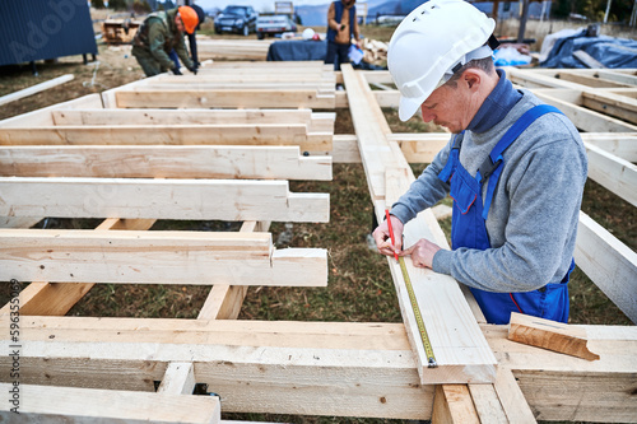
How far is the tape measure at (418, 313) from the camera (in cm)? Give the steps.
Endpoints: (401, 257), (433, 367)
True size: about 41.1 cm
Apparent size = sqrt((433 - 401)^2 + (367 - 257)^2) = 115 px
Focal length: about 400 px
Depth = focal length * true size / apparent size = 400 * 41.1 / 115 = 143.0 cm
